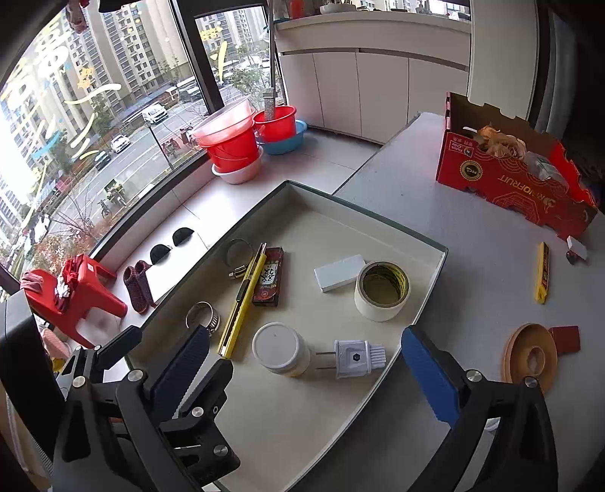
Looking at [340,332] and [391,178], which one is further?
[391,178]

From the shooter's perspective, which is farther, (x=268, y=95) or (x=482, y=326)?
(x=268, y=95)

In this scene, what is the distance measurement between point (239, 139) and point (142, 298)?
926 mm

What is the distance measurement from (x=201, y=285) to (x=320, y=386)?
16.3 centimetres

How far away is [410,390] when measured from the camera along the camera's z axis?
0.162 m

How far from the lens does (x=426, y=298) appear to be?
6.75 inches

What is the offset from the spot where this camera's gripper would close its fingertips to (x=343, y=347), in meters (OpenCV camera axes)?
(0.029, 0.033, 0.043)

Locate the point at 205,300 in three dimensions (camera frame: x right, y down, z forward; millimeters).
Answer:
(-109, 45, 236)

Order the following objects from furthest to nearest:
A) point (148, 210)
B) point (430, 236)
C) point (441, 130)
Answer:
point (148, 210) > point (441, 130) > point (430, 236)

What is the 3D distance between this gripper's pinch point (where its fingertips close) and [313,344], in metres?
0.077

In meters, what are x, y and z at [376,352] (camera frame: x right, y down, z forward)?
(0.057, 0.074, 0.170)

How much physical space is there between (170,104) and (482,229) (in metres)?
1.535

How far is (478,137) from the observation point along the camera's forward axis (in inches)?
12.48

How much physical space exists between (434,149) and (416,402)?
399 millimetres

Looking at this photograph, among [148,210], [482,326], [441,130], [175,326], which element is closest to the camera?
[482,326]

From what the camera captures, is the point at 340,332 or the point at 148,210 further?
the point at 148,210

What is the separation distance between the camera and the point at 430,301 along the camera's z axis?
20.3 centimetres

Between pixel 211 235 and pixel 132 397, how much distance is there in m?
1.123

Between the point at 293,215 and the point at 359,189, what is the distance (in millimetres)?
100

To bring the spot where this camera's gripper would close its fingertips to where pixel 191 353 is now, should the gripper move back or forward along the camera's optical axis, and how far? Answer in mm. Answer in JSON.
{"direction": "back", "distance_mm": 42}

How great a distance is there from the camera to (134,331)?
0.162m

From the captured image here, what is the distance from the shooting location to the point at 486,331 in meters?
0.171

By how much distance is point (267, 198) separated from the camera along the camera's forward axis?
27.1 cm

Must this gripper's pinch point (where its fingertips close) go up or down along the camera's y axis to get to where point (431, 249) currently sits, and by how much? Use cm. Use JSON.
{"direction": "up", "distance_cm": 4.5}

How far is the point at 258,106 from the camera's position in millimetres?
1355

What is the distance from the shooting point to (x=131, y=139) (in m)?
0.928

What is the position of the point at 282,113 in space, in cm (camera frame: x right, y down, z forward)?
(-14.7, -94.6, 130.4)
